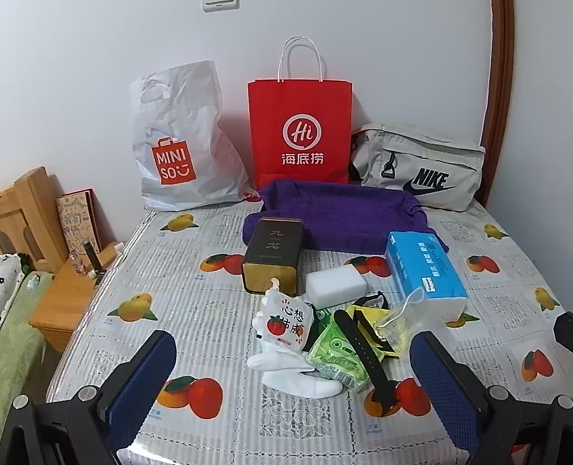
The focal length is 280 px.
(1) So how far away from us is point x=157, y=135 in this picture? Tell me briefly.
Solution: Its depth is about 0.501 metres.
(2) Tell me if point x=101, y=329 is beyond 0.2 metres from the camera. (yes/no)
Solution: Yes.
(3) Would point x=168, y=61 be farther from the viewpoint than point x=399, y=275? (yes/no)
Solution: Yes.
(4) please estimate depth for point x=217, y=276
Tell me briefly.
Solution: Looks like 0.446 metres.
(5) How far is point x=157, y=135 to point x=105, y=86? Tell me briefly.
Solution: About 0.349 metres, straight-line.
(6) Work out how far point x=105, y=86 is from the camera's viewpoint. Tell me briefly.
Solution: 0.589 metres or so.
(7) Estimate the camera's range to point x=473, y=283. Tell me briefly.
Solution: Depth: 0.416 metres.
